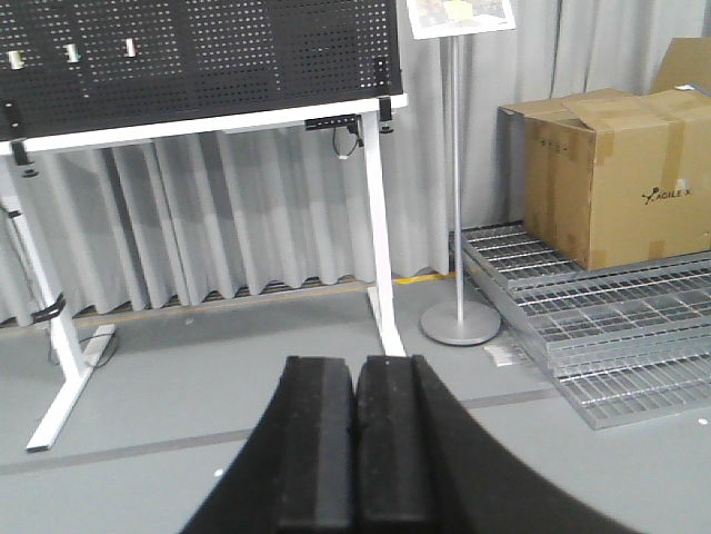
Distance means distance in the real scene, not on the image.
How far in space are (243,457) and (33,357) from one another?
228.3 cm

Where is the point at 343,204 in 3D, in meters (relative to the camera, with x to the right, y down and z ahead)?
(-0.050, -0.179, 2.187)

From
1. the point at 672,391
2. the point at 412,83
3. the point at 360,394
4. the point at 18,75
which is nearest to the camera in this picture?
the point at 360,394

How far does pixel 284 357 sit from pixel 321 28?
1.01 m

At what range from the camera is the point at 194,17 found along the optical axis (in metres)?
1.26

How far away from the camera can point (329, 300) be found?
221.5cm

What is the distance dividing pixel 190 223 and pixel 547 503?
2.17m

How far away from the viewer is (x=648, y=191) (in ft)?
5.58

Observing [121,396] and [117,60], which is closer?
[117,60]

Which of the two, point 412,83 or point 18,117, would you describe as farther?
point 412,83

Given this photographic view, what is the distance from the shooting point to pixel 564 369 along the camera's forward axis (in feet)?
5.22

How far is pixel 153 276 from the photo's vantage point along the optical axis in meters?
2.17

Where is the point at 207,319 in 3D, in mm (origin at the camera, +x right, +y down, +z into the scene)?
(-585, 277, 2160)

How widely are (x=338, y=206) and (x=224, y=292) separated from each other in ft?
1.90

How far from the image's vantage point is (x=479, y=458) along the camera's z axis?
0.272ft

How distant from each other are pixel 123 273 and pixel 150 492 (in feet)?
3.36

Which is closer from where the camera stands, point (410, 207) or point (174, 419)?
point (174, 419)

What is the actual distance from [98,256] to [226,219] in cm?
52.1

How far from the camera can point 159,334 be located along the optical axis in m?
2.09

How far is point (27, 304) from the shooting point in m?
2.20

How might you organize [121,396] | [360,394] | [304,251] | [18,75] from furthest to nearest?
[304,251]
[121,396]
[18,75]
[360,394]

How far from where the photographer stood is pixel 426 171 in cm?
216.6

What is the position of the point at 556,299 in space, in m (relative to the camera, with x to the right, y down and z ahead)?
(0.636, 0.162, 1.762)
